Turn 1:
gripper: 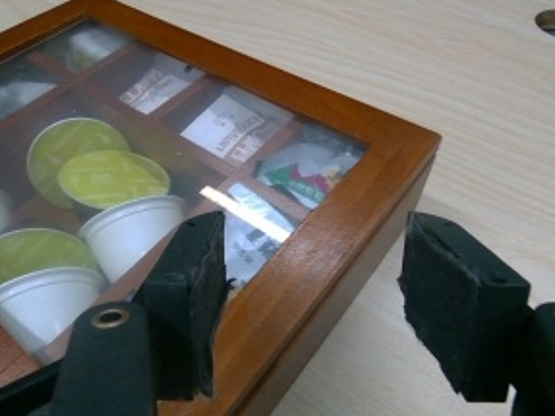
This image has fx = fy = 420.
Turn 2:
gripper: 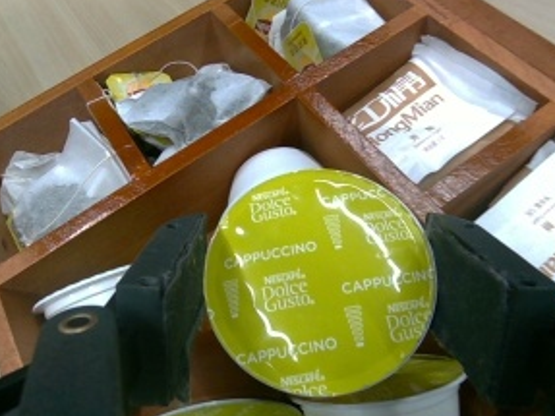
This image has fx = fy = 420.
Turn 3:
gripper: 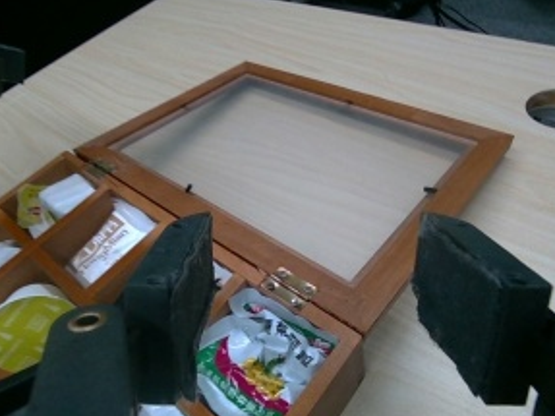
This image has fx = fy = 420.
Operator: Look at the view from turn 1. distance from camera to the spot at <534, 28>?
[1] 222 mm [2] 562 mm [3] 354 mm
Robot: 3
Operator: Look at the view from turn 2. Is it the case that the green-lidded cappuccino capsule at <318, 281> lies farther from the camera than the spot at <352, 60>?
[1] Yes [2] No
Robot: 2
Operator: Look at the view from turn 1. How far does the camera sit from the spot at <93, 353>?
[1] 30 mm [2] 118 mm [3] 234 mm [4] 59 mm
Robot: 4
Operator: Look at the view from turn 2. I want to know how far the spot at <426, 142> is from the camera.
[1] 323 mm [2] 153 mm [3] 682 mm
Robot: 2
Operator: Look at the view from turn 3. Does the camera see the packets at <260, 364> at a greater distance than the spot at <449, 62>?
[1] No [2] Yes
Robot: 1
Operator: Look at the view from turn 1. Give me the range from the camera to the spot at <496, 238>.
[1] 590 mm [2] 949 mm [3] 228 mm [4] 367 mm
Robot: 3
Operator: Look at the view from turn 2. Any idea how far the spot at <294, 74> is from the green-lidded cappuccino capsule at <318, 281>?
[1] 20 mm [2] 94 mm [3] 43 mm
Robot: 2
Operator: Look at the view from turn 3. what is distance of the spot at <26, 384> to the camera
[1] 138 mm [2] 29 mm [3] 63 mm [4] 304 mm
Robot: 3
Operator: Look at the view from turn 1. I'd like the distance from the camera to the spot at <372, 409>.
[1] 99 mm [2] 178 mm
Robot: 2
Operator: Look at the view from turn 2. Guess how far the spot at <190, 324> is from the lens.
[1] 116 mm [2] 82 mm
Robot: 2
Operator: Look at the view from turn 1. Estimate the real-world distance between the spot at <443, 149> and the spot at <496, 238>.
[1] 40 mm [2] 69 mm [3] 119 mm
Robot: 2
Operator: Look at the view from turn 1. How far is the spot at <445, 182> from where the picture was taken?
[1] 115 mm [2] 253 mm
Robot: 2
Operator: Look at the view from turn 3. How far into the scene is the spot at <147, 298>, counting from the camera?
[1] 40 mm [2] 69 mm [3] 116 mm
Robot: 2
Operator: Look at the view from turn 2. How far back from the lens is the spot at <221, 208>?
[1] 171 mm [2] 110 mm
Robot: 1
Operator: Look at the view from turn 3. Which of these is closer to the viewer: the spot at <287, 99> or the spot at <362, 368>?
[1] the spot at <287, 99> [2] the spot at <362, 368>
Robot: 2
